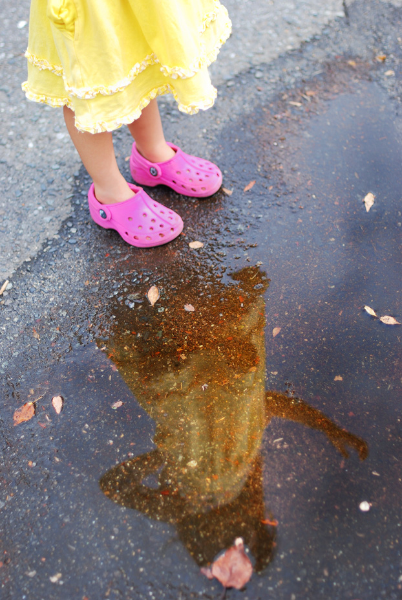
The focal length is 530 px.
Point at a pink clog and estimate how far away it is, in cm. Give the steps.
Location: (137, 219)
Opposite edges: (89, 205), (181, 231)
Size in pixels = sqrt((181 - 89)^2 + (231 - 205)^2) = 96 px
Real size: about 15.9 cm
Depth = focal length * real size / size in pixels = 530 * 15.9 / 96 = 87.8 cm
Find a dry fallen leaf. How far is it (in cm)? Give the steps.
Location: (231, 567)
Opposite edges: (218, 580), (245, 553)
Size in pixels = sqrt((245 - 218)^2 + (580 - 553)^2) = 38 px
Real size: about 4.4 cm
Depth = focal length * real size / size in pixels = 530 * 4.4 / 38 = 61.4 cm
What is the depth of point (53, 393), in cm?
74.5
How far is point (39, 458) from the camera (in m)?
0.69
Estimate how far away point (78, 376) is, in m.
0.76
